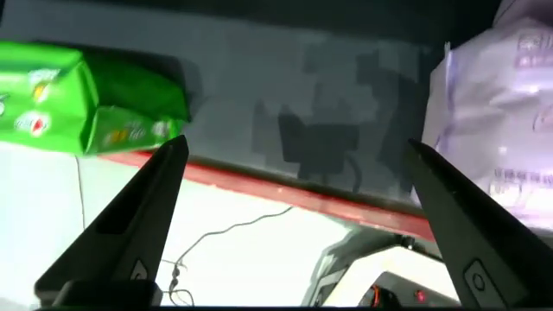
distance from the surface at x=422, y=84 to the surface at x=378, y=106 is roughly 0.040 metres
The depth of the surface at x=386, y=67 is 0.235 metres.
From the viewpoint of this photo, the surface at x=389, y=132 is 0.234 metres away.
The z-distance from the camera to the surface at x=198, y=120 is 0.259 metres.
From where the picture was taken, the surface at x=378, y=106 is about 0.236 metres away.
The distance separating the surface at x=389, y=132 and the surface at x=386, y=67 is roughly 0.055 metres.
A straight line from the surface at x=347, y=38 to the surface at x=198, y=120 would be 0.150 metres long.
